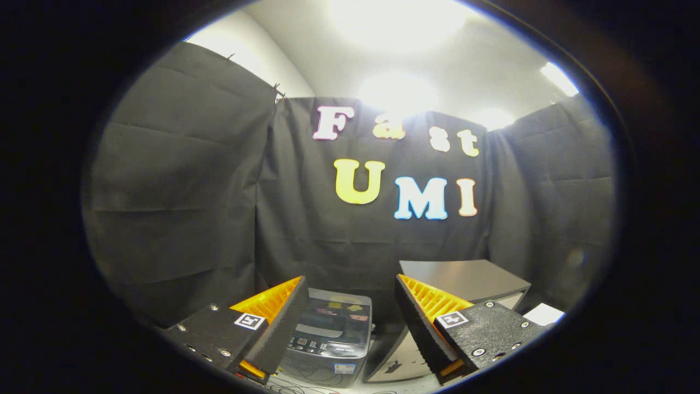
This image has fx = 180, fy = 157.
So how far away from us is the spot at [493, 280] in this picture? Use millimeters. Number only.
362
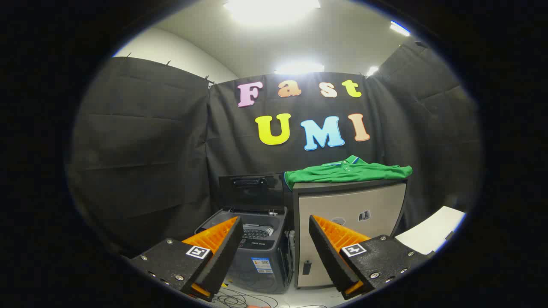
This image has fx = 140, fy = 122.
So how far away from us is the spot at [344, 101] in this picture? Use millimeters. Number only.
1155
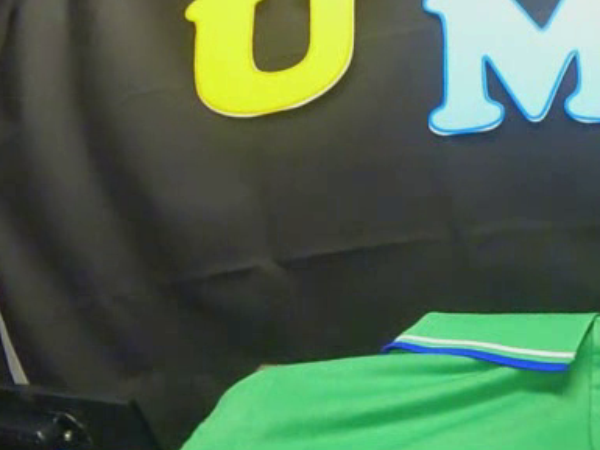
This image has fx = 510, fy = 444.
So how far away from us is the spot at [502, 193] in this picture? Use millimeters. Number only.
725
